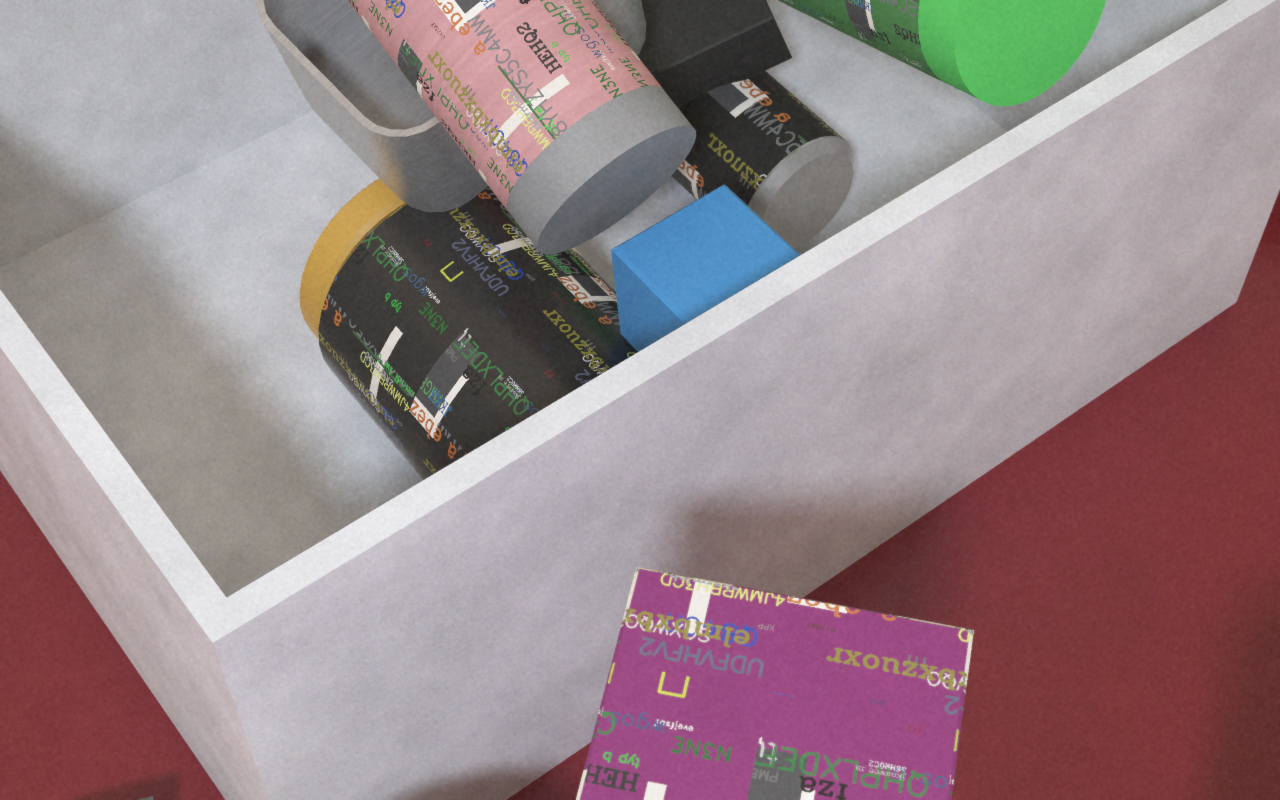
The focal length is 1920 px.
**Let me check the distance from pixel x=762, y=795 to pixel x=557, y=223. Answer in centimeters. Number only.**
22.2

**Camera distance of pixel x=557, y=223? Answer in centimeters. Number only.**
54.8

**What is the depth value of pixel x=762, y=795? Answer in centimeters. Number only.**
37.2

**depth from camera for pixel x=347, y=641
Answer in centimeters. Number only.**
47.1

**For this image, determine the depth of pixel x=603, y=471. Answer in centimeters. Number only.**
49.5

